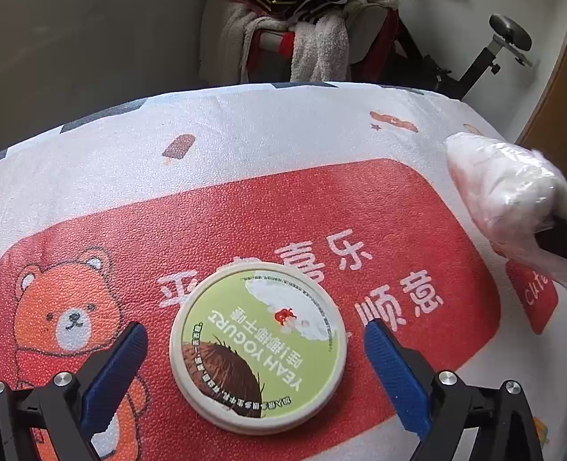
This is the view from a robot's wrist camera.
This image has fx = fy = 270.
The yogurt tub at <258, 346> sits 11.1 cm from the camera.
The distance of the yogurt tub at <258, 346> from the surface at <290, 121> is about 21.2 cm.
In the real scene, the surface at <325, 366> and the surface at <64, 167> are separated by 26.0 cm, point to point.
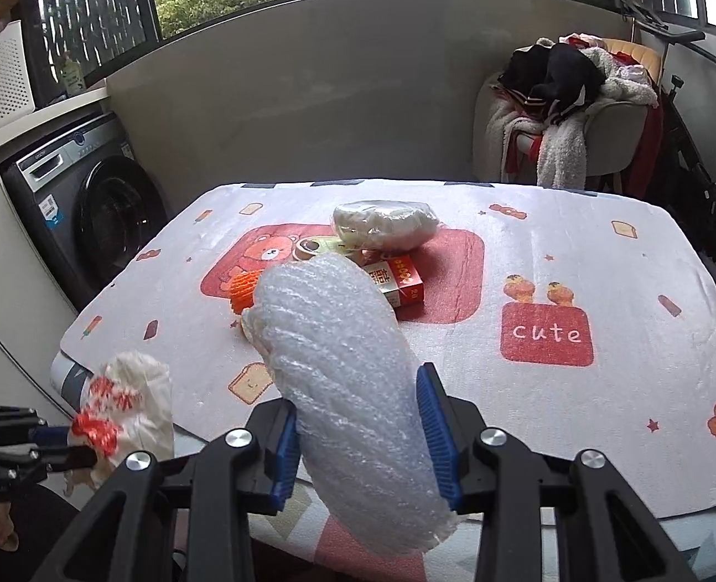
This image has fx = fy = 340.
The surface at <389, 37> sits 95.7 cm from the camera.
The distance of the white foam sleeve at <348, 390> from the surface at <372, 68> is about 124.8 cm.
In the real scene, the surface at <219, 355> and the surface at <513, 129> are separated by 106.3 cm, point to point.
